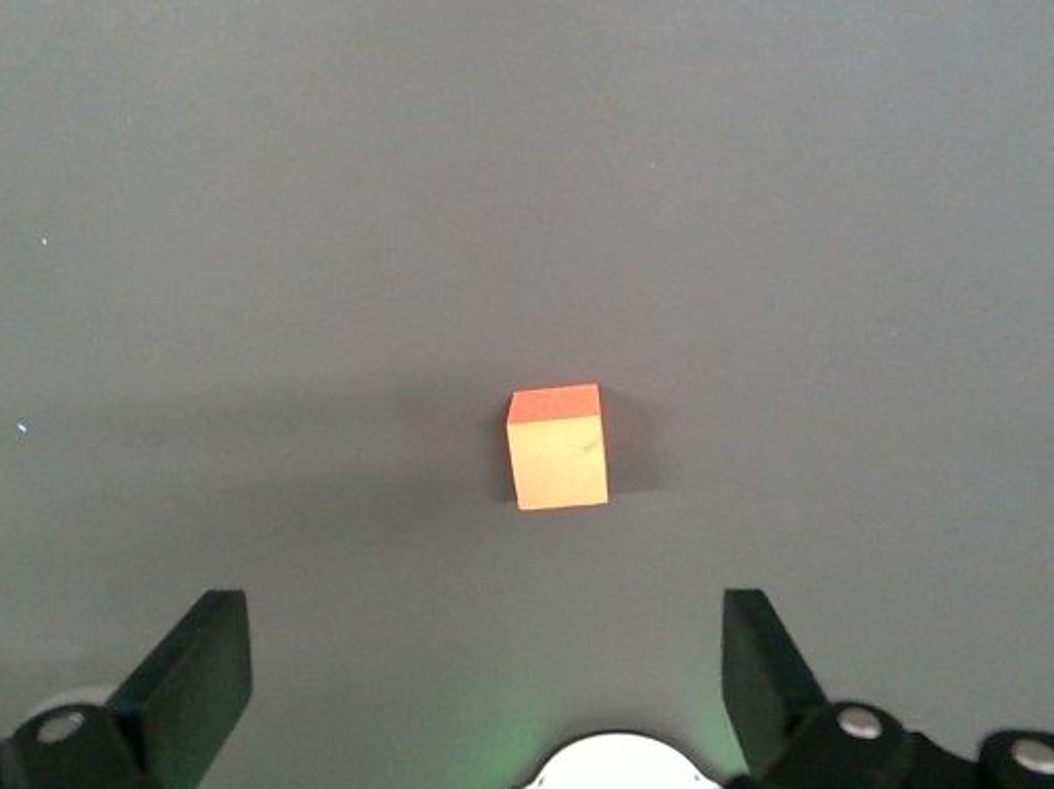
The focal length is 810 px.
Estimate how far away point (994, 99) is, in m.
0.502
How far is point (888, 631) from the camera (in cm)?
61.1
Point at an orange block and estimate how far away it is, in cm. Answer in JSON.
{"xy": [558, 447], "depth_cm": 52.4}
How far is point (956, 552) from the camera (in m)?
0.589
